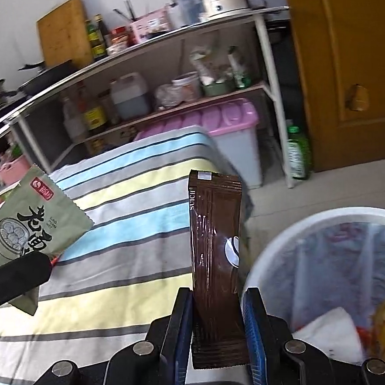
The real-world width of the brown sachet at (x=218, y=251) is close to 0.02 m.
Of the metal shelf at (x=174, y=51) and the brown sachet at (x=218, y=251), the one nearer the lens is the brown sachet.
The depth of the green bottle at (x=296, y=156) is 1.04 m.
